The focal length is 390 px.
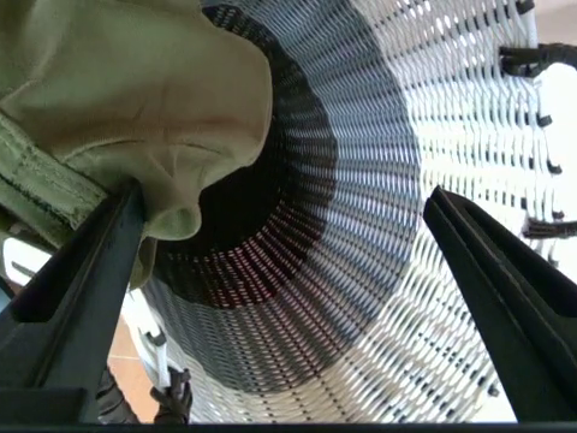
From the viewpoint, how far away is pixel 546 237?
0.32m

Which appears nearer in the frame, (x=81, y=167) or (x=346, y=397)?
(x=81, y=167)

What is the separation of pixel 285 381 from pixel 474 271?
38.7 centimetres

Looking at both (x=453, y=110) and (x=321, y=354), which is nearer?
(x=453, y=110)

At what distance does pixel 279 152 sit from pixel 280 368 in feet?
1.01

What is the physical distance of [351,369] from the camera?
45.5 centimetres

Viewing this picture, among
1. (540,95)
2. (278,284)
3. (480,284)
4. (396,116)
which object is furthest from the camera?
(278,284)

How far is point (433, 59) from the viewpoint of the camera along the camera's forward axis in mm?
347

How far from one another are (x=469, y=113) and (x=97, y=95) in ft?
0.99

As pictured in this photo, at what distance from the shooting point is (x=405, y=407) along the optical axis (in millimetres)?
400

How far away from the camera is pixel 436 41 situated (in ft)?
1.10

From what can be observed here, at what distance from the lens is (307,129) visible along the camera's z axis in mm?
558

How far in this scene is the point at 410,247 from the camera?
0.45 m

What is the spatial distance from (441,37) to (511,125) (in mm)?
92

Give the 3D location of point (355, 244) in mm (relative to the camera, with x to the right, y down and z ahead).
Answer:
(87, 38, 524)

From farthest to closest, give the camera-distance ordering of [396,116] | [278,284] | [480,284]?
[278,284] > [396,116] > [480,284]

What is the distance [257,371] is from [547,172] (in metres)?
0.36

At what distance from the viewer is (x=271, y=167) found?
1.983 ft

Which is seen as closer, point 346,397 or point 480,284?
point 480,284

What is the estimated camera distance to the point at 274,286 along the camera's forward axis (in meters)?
0.58

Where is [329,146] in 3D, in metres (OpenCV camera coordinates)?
(0.056, -0.096, 0.540)

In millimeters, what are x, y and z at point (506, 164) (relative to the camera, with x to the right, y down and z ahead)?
(174, -42, 324)

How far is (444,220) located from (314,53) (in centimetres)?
37.1
